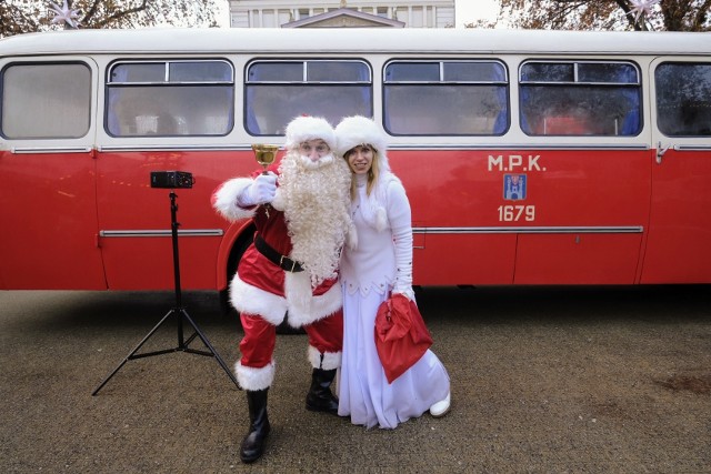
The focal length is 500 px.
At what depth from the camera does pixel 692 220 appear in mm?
4664

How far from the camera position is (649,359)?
3988 mm

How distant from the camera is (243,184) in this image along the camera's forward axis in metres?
2.58

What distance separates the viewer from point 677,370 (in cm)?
377

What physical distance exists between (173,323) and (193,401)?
1.91 m

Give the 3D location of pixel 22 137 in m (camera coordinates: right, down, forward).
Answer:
(-2.97, -0.89, 4.43)

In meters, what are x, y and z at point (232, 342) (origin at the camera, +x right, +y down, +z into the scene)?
(-1.11, 0.95, 4.48)

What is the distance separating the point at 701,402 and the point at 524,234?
188 cm

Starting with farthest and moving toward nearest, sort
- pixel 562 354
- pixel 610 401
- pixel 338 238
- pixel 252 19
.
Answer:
1. pixel 252 19
2. pixel 562 354
3. pixel 610 401
4. pixel 338 238

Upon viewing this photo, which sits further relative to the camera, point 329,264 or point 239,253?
point 239,253

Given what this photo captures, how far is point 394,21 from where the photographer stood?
76.8ft

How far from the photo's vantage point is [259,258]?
2781 millimetres

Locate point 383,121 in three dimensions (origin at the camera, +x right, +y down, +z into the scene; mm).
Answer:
(259, -1056, 4539)

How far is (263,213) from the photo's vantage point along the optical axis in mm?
2803

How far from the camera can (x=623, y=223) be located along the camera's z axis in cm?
464

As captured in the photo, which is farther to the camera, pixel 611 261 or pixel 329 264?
pixel 611 261

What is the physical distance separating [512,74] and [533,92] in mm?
260

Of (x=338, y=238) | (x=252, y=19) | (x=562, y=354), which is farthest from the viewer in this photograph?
(x=252, y=19)

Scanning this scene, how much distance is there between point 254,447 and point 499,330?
9.30 feet

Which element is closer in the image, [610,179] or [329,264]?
[329,264]

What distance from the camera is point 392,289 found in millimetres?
2938

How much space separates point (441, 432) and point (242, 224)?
2487mm

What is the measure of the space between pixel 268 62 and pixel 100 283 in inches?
99.2
